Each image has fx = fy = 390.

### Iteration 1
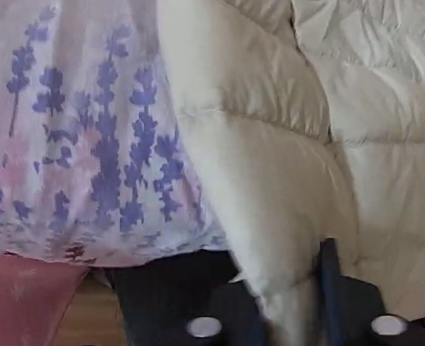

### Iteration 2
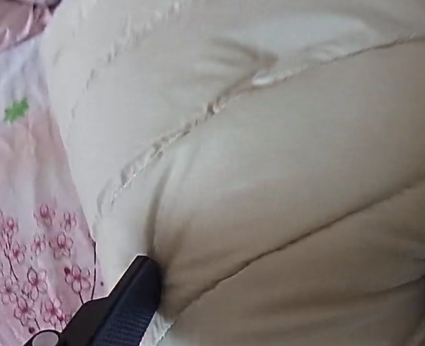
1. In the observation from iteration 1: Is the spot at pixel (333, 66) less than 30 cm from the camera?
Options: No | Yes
Yes
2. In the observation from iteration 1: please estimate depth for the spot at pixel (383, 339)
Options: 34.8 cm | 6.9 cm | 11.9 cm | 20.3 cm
6.9 cm
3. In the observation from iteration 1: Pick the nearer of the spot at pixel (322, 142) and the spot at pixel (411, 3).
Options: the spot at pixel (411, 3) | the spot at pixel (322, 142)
the spot at pixel (322, 142)
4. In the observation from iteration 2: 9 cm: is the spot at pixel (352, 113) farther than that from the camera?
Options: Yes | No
Yes
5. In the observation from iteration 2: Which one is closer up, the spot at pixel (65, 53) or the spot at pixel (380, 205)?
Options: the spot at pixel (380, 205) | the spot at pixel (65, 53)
the spot at pixel (380, 205)
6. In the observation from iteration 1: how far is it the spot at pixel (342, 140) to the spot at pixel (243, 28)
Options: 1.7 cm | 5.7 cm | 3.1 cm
5.7 cm
